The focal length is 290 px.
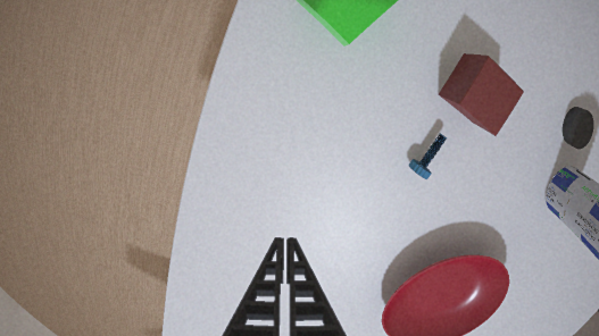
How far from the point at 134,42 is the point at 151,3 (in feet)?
0.65

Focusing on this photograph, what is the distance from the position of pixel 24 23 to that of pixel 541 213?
7.832ft

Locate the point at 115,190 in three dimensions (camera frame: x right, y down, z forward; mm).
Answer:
(-1059, 125, 1415)

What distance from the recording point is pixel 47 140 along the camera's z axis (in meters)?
1.34

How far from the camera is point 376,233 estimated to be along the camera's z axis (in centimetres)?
31.1

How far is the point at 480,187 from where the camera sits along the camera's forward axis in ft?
0.91

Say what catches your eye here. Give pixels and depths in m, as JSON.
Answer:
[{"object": "can", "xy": [591, 212], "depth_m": 0.185}, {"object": "block", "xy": [482, 92], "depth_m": 0.194}, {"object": "cap", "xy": [577, 127], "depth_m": 0.218}, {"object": "bowl", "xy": [446, 300], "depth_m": 0.342}, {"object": "bolt", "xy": [427, 158], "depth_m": 0.256}]

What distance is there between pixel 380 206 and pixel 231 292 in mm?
240

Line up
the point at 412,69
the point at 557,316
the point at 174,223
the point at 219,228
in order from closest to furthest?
the point at 412,69 < the point at 219,228 < the point at 557,316 < the point at 174,223

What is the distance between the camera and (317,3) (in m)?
0.17

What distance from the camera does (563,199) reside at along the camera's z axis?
23.2cm

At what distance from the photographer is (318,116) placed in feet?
0.87

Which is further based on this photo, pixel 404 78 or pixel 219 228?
pixel 219 228

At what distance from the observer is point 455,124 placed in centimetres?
25.4

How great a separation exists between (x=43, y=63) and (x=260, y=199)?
5.956 ft

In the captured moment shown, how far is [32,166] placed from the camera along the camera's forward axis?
1.44 meters

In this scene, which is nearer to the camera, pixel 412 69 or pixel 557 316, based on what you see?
pixel 412 69

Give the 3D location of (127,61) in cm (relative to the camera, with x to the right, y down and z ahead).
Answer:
(-80.6, -50.6, 112.3)
